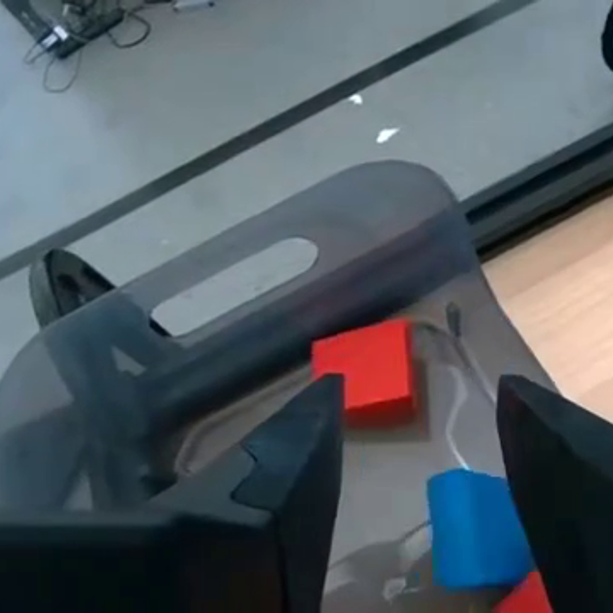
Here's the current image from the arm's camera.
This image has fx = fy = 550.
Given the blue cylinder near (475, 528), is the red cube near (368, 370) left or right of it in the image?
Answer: Left.
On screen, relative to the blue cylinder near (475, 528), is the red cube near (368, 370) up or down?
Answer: Up.
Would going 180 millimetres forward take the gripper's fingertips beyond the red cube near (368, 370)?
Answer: Yep.
